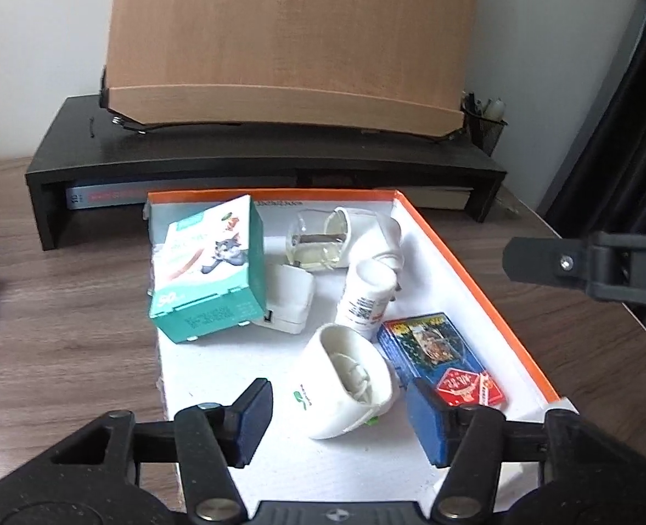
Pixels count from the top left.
The spot at (200, 480) has a depth from the camera of 6.7 cm.
When the spot at (363, 140) and the spot at (309, 432) are compared by distance to the camera, the closer is the spot at (309, 432).
The photo places the spot at (84, 265) at a depth of 29.3 cm.
The spot at (543, 71) is at a depth of 62.0 cm.
The camera is separated from the spot at (569, 161) by 79.8 cm.
